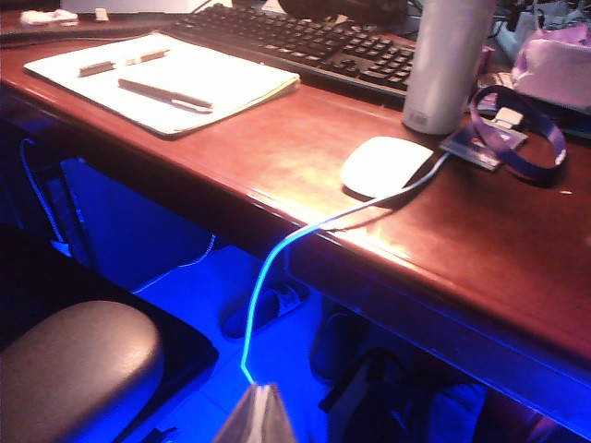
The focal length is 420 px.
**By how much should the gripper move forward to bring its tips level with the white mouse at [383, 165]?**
Around 11.6 in

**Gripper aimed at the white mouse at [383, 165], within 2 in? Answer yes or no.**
No

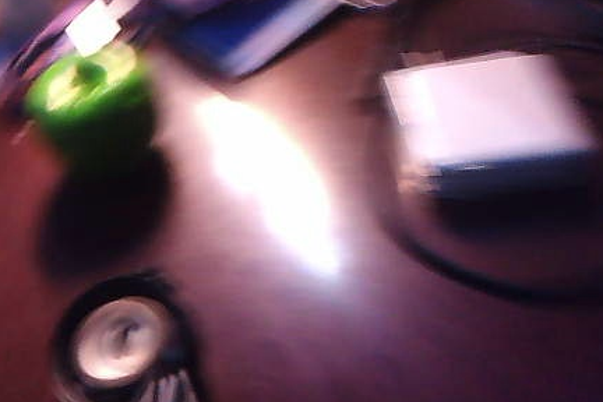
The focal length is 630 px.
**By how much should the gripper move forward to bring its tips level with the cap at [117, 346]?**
Around 4.8 in

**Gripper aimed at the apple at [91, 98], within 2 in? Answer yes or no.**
No

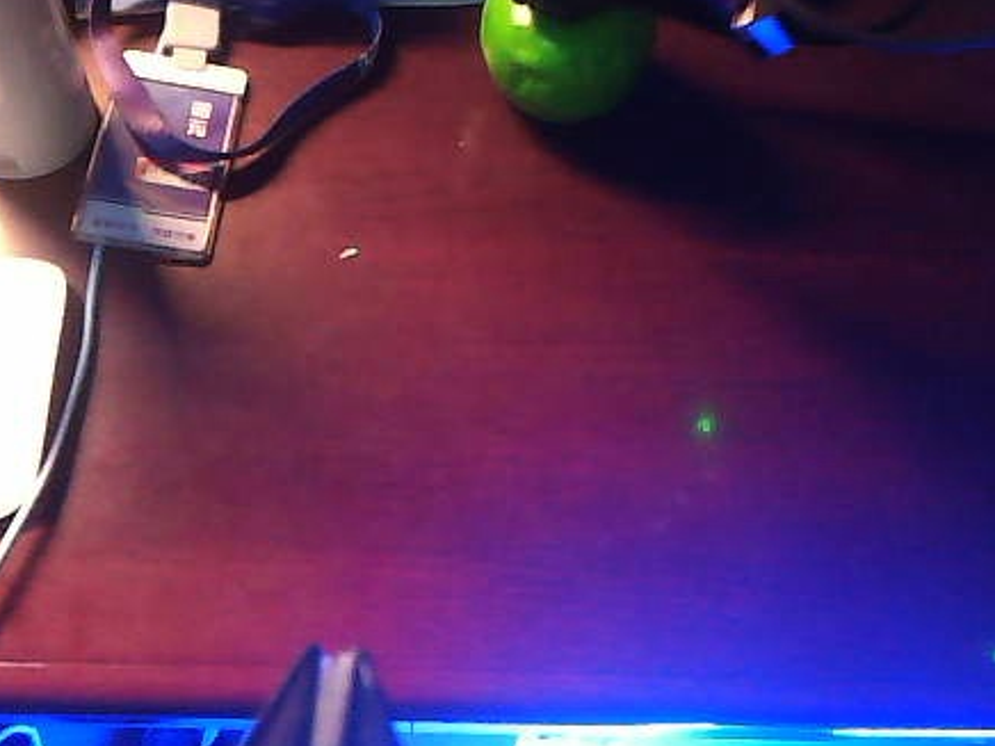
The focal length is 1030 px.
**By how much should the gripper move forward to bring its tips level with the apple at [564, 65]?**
Around 15.1 in

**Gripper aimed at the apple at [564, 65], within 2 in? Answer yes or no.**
No

